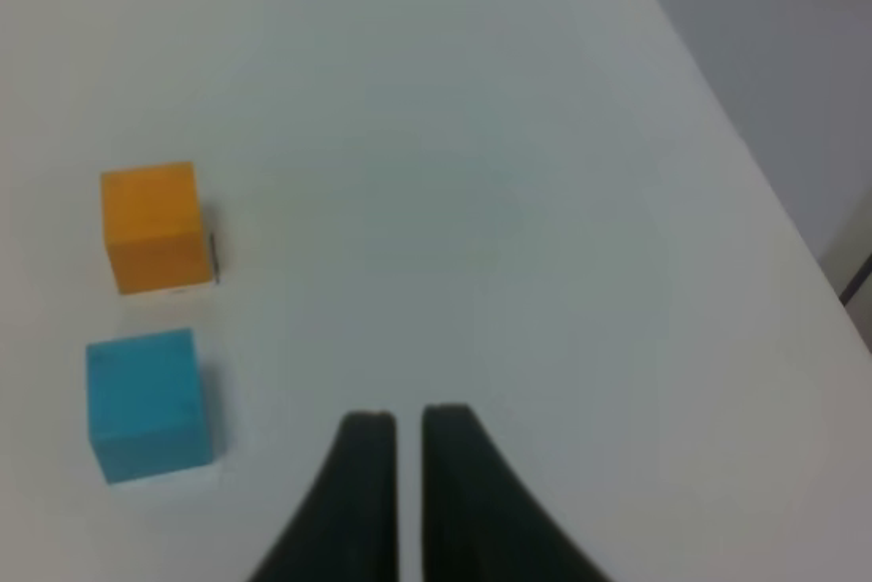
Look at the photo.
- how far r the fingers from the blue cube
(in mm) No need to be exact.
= 262
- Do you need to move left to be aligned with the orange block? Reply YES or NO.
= YES
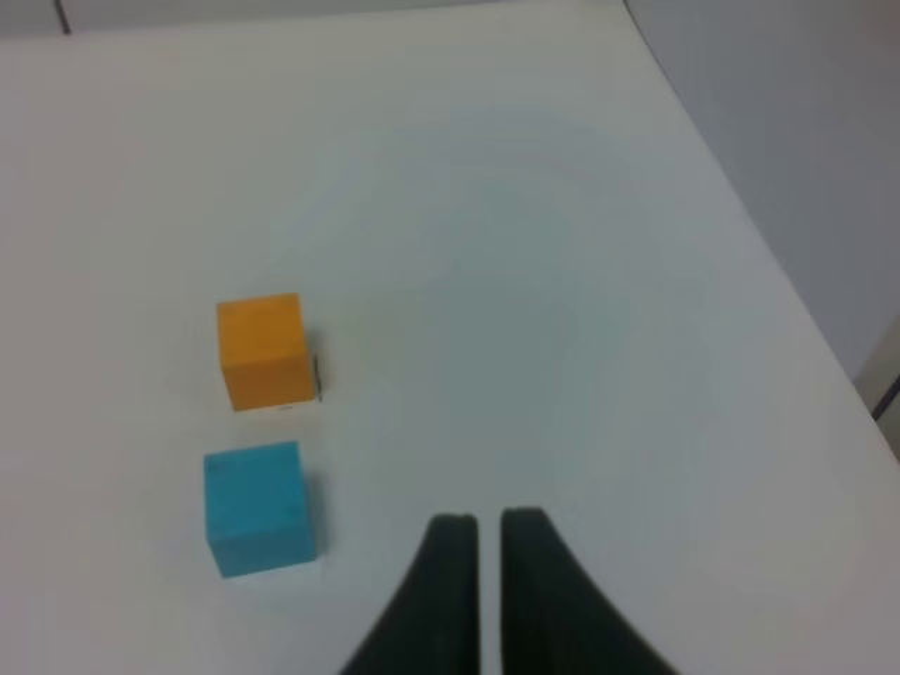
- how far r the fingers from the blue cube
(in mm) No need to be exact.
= 258
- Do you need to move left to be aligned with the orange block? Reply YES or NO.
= YES
